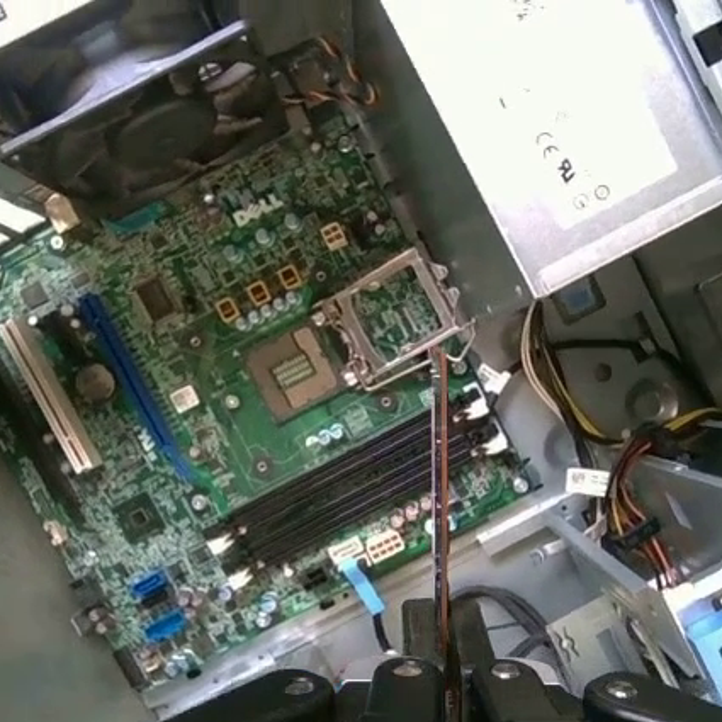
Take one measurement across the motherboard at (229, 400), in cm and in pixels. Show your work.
Real span ≈ 25.0 cm
Endpoints: (31, 496), (454, 292)
Span in the image = √((454 − 31)² + (496 − 292)²) = 470 px
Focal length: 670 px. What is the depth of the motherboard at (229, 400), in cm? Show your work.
Distance = focal length × real span ÷ span in the image = 670 × 25.0 ÷ 470 = 35.6 cm
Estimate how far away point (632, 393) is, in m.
0.37
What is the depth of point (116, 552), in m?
0.36
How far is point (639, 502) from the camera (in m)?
0.36
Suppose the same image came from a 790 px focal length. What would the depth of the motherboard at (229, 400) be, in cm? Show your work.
Distance = focal length × real span ÷ span in the image = 790 × 25.0 ÷ 470 = 42.0 cm
